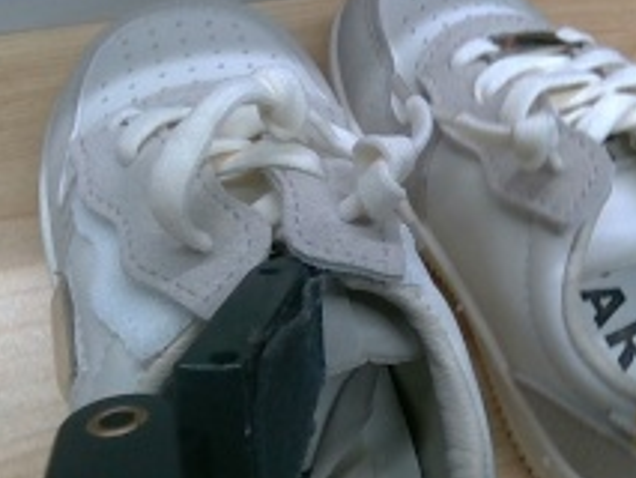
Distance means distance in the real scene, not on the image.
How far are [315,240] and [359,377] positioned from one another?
46 mm

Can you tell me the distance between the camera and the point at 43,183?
0.505 ft

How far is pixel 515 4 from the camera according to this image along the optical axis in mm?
168

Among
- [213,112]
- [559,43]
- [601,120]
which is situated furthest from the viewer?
[559,43]

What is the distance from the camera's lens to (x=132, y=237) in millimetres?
108

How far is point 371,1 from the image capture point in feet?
0.563

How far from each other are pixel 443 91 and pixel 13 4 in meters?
0.131

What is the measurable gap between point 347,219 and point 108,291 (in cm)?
4.3

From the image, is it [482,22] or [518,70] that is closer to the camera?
[518,70]

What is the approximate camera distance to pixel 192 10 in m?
0.161

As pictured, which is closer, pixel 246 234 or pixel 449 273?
pixel 246 234

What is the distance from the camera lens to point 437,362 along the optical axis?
0.290ft

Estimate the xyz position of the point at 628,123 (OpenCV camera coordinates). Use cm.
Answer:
(6.1, -2.3, 12.0)

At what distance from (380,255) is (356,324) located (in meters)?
0.012

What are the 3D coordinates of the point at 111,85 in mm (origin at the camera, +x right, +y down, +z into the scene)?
(-42, -32, 147)

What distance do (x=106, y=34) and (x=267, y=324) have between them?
0.361 ft

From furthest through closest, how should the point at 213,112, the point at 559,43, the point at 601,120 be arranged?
the point at 559,43 → the point at 601,120 → the point at 213,112

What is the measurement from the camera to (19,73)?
196mm

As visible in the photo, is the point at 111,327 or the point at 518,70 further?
the point at 518,70

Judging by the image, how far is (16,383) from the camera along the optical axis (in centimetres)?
15.7

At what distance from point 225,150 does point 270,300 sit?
2.5 cm

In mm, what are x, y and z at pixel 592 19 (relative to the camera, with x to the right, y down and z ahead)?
(98, -79, 222)

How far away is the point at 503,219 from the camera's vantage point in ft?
0.389
